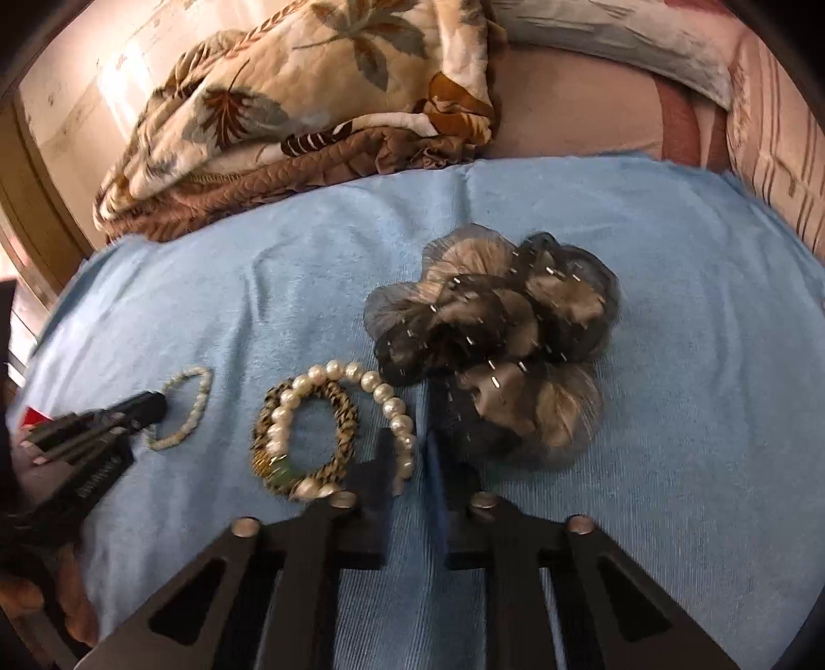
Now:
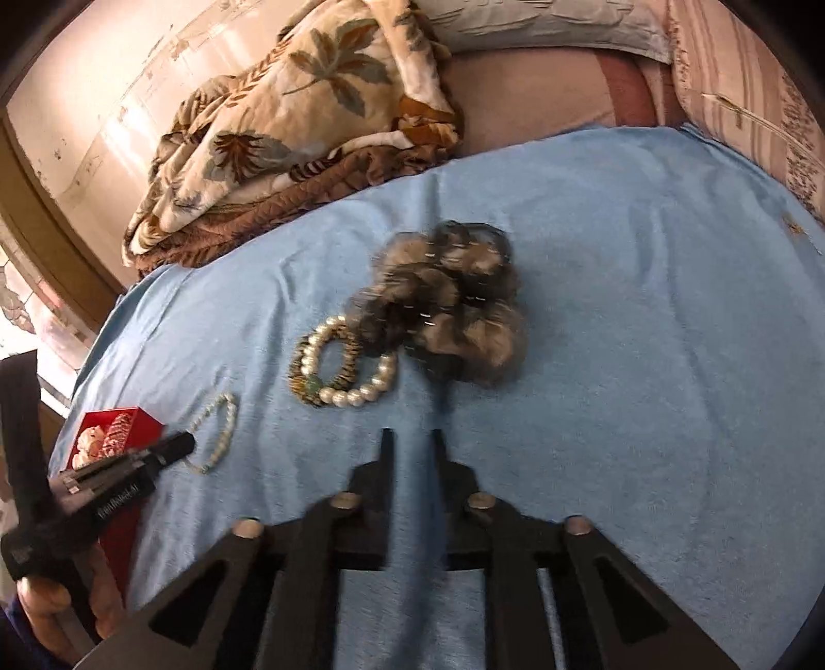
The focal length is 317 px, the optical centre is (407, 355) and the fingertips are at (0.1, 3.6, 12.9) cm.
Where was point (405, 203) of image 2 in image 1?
[425, 205]
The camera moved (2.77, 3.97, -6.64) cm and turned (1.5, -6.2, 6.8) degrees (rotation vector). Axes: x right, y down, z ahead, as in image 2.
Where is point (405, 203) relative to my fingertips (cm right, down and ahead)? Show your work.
In image 1: (425, 205)
Lens distortion: small
Without the rotation = (425, 205) rotated by (-1.5, 6.2, -6.8) degrees = (442, 211)
Shift in x = 442 - 405 = 37 px
Pixels from centre = 442 - 407 = 35 px
Depth = (focal length × move right - pixels from centre × move ahead) / shift = (317 × 2.77 - 35 × (-6.64)) / 37 = (878.09 - (-232.4)) / 37 = 1110.49 / 37 = 30.0 cm
Right of the camera ≈ -0.2 cm
Down from the camera ≈ -15.7 cm
From the fingertips = (right, down, depth) - fingertips = (-0.2, -15.7, 30.0) - (0.1, 3.6, 12.9) = (-0.3, -19.3, 17.1) cm
Between the fingers? no
